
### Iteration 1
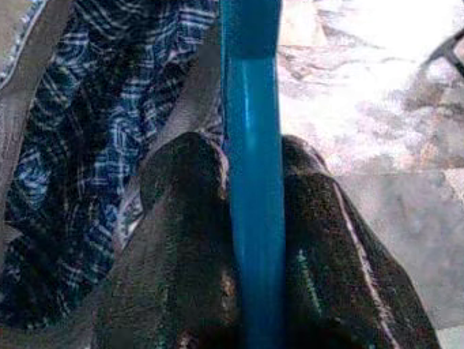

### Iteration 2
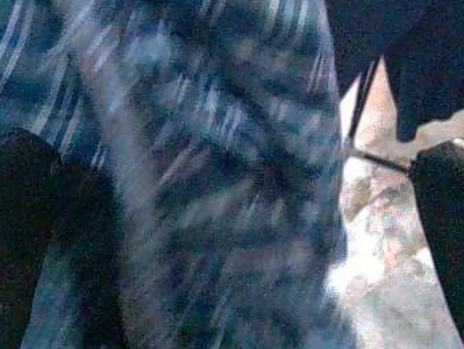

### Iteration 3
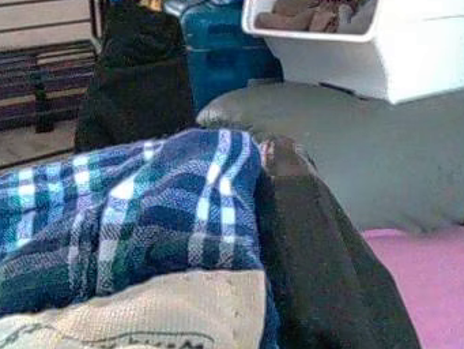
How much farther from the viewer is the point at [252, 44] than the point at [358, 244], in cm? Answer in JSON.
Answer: {"value_cm": 101.1}
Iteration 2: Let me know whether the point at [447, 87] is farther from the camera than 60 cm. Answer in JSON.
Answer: {"value": true}
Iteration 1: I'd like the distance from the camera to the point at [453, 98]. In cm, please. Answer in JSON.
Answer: {"value_cm": 124.0}
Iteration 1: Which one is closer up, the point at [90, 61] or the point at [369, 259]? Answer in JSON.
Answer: {"value": "point at [369, 259]"}
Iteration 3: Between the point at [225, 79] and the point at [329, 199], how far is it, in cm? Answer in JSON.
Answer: {"value_cm": 103.4}
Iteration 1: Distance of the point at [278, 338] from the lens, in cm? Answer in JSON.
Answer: {"value_cm": 6.4}
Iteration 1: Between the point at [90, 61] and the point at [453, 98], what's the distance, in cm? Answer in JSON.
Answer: {"value_cm": 119.6}
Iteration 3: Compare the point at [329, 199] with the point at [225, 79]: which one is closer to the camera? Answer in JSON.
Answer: {"value": "point at [329, 199]"}
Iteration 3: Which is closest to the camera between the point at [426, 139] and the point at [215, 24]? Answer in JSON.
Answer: {"value": "point at [426, 139]"}
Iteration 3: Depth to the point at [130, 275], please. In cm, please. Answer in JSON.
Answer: {"value_cm": 7.1}
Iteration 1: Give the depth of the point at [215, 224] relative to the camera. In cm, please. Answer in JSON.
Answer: {"value_cm": 6.9}
